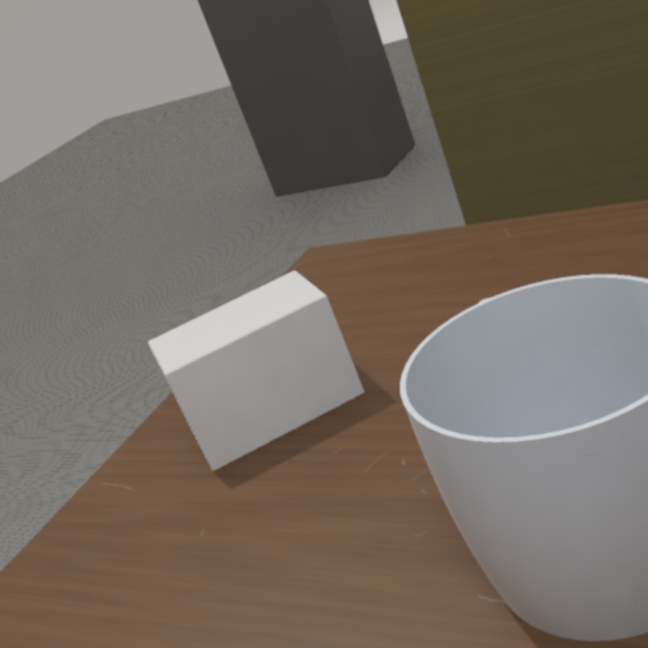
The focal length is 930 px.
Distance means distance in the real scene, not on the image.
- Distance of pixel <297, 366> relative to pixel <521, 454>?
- Roughly 19.2 centimeters
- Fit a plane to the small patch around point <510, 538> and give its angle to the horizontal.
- Roughly 86 degrees
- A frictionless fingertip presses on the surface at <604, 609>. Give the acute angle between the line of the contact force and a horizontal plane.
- Roughly 10 degrees
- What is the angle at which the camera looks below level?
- Roughly 24 degrees
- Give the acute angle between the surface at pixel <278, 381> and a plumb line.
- Roughly 0 degrees
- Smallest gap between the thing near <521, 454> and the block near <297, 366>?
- Roughly 8.8 centimeters
